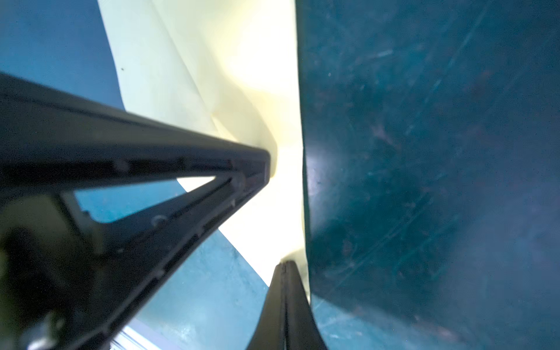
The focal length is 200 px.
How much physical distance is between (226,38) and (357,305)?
0.393 feet

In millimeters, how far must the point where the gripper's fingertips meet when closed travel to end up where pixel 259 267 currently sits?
14

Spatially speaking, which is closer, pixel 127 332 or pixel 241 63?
pixel 241 63

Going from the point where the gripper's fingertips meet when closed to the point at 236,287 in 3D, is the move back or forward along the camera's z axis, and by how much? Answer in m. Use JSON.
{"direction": "forward", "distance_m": 0.022}

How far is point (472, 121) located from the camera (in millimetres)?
57

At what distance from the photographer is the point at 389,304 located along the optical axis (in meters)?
0.082

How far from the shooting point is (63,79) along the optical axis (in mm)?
122

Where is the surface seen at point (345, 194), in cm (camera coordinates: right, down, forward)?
(2.5, 1.1, 7.6)

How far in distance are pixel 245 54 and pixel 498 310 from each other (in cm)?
12.5

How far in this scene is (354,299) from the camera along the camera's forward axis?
3.45 inches

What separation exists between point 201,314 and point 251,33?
0.165 m

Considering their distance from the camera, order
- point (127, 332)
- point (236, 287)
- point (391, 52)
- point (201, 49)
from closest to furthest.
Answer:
point (391, 52) < point (201, 49) < point (236, 287) < point (127, 332)

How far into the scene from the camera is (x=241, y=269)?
111 mm

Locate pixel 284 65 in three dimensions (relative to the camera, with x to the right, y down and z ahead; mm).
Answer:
(1, -33, 72)

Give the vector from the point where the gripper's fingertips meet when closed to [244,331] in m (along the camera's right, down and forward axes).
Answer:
(-0.023, 0.051, 0.031)

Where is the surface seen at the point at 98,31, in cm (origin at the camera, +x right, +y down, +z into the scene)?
(-9.5, -6.4, 10.1)

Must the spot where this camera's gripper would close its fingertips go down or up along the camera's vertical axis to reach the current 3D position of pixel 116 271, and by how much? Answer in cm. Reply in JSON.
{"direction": "up", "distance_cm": 2.3}

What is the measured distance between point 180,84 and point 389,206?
0.332ft

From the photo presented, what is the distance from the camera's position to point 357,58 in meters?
0.063

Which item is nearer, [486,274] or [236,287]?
[486,274]

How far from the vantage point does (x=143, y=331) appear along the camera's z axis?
0.601ft

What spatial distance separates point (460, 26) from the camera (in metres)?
0.053

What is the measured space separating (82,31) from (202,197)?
0.386 feet

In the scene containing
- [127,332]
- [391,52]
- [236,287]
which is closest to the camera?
[391,52]

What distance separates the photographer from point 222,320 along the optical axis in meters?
0.131

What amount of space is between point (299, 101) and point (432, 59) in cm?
4.1
